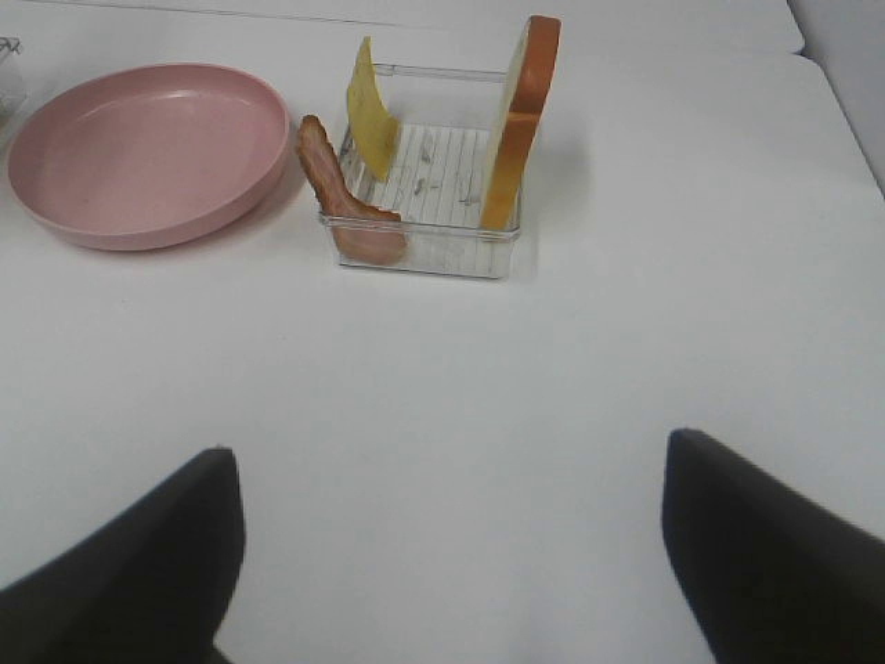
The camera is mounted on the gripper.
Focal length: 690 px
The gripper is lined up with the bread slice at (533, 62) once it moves 59 mm right and 61 mm up.
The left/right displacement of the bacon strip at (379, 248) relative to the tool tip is 35 mm left.
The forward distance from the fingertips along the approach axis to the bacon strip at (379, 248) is 346 mm.
